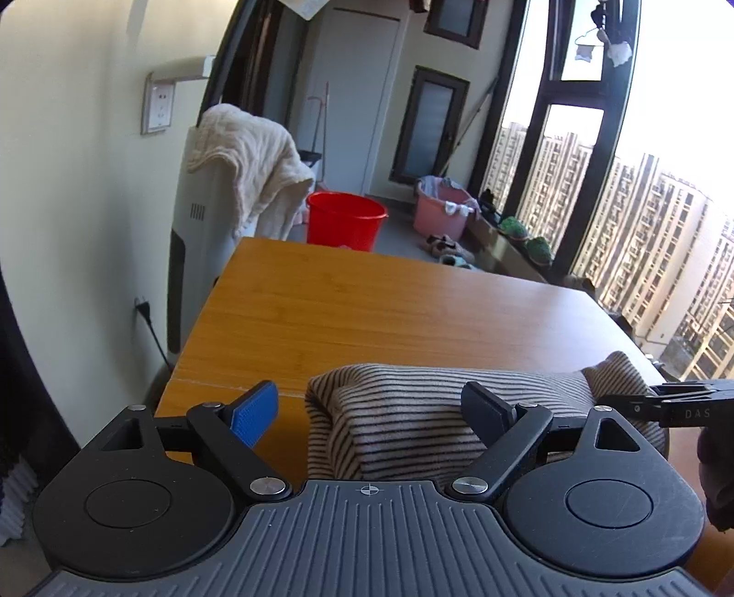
Question: Checking: how far is the spot at <645, 218> from my camera right now, in cm?
Answer: Approximately 100.6 centimetres

Question: Say which is nearer to the lens: the spot at <490, 506> or the spot at <190, 103>.
Answer: The spot at <490, 506>

Question: does the spot at <87, 287> sit further than 83 centimetres away from the lens
Answer: No

Question: Determine the distance from the spot at <190, 103> to the spot at <645, 218>. Use cm.
Answer: Approximately 155.5 centimetres

Question: the depth at the spot at <459, 332>, in cm?
Answer: Approximately 34.8 centimetres

Question: how far away is the spot at <629, 340> from the camera in this shot
Use cm.
Answer: Approximately 42.5 centimetres

Question: Measure the straight-line distance from the spot at <629, 340> to the spot at <459, 332>. Use cm.
Answer: Approximately 32.9 centimetres

Question: Depth estimate for the spot at <249, 76>, please. Use cm.
Answer: Approximately 130.2 centimetres

